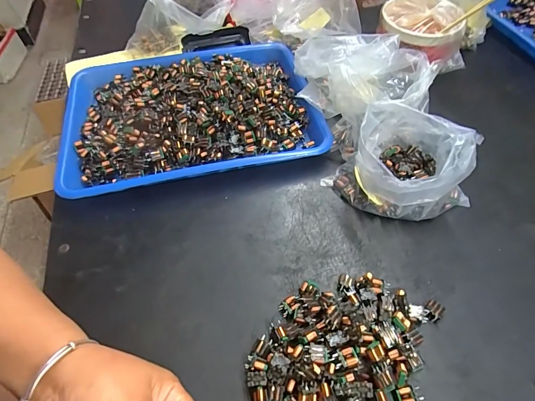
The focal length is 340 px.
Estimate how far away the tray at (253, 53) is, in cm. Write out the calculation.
Edge pixels: (53, 175), (329, 126)
True size: about 38.6 cm
Size in the image = sqrt((329 - 53)^2 + (175 - 126)^2) = 280 px
Depth = focal length * true size / size in the image = 340 * 38.6 / 280 = 46.9 cm
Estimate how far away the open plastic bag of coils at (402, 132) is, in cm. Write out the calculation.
Edge pixels: (348, 160), (469, 206)
True size: about 14.0 cm
Size in the image = sqrt((469 - 348)^2 + (206 - 160)^2) = 129 px
Depth = focal length * true size / size in the image = 340 * 14.0 / 129 = 36.9 cm
